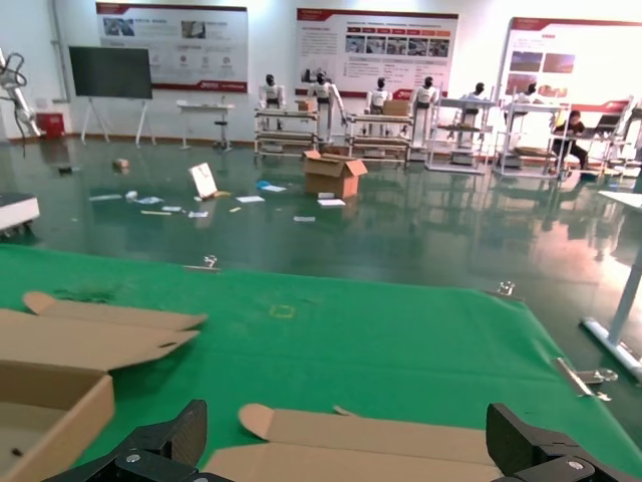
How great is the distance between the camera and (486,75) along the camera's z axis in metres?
5.682

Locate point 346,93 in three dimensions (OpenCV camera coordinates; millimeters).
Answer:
(361, -2309, 6050)

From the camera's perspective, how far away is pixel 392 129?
19.410 ft

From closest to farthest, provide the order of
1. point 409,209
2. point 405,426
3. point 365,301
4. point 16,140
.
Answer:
point 405,426 < point 365,301 < point 409,209 < point 16,140

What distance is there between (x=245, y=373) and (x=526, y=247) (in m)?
3.404

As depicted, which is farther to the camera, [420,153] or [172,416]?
[420,153]

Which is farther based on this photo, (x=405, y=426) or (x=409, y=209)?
(x=409, y=209)

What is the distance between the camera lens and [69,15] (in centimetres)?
627.2

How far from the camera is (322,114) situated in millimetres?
5968

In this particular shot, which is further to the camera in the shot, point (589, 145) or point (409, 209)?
point (589, 145)

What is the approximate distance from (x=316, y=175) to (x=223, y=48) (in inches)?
121.08

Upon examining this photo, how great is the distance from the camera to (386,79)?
5.909 metres

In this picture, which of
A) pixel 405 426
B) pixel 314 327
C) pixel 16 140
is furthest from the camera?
pixel 16 140

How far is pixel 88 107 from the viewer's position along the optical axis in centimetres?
681.5

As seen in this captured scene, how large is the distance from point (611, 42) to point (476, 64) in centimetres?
174.3

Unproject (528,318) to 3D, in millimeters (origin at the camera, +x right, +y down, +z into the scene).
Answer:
(359, 132, 685)

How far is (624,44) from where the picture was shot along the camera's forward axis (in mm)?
5290

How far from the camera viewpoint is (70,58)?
21.307 feet

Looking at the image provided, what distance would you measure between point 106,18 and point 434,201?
5901 millimetres

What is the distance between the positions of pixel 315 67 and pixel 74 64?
4.057 metres

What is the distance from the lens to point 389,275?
9.046 feet

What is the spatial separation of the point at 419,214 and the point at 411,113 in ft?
8.018

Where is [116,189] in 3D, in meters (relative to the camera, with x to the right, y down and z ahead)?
(-2.323, -0.613, 4.400)
